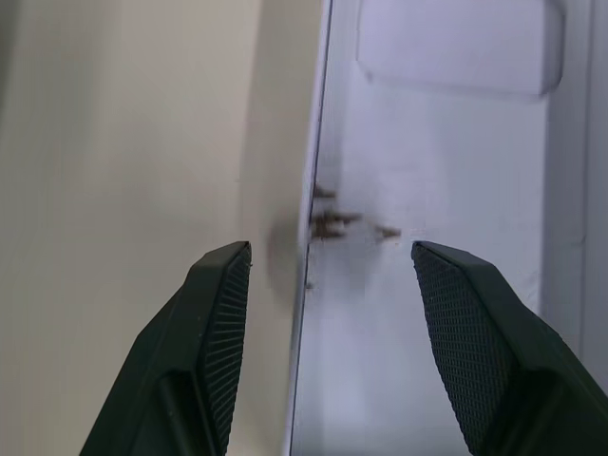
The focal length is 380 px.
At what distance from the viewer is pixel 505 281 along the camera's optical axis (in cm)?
7.1

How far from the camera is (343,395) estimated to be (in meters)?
0.12

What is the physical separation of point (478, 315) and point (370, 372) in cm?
6.0

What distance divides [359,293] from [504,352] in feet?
0.20

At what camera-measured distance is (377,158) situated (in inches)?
4.92

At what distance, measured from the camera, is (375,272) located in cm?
12.1

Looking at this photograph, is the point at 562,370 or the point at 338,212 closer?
the point at 562,370

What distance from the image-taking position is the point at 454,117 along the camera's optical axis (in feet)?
0.43

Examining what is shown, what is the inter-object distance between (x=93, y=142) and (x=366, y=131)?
92 millimetres

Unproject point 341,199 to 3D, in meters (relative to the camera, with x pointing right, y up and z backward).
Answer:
(0.014, 0.009, -0.123)

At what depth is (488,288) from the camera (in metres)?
0.07

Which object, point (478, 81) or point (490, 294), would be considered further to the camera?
point (478, 81)

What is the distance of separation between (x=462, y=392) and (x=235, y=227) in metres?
0.08

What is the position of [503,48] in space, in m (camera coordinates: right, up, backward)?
(0.074, 0.065, -0.134)

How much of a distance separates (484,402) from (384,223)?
0.223 feet

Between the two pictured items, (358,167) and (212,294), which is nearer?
(212,294)

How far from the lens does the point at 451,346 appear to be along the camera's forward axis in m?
0.08

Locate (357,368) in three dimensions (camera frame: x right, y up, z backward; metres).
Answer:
(0.018, -0.044, -0.117)

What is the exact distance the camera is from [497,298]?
67mm

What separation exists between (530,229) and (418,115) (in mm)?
57

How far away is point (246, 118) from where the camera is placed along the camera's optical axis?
0.13m
